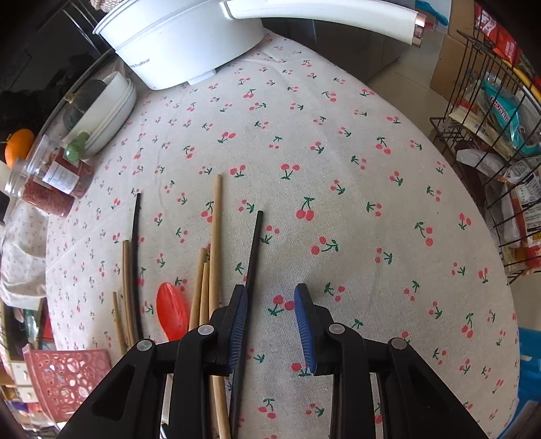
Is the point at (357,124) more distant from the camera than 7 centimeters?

Yes.

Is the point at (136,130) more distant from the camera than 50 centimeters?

No.

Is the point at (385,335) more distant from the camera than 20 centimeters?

No.

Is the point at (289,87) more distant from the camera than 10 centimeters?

Yes.

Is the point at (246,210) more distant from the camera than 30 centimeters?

No.

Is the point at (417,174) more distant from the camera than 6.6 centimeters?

Yes.

